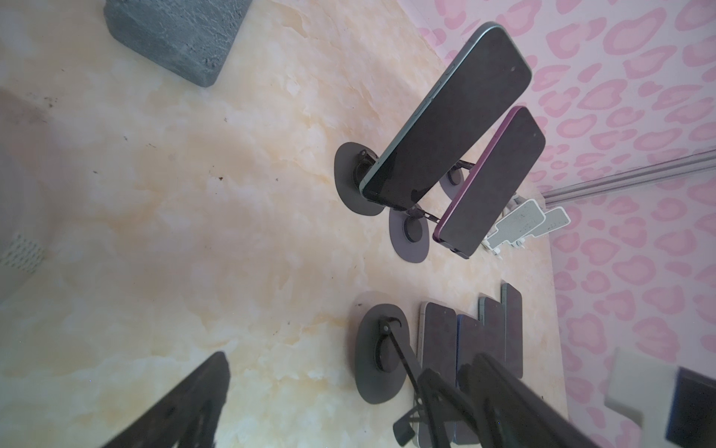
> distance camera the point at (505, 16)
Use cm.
Estimated at 45 cm.
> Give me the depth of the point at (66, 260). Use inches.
Looks like 5 in.
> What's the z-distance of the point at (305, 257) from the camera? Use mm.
Maybe 232 mm.
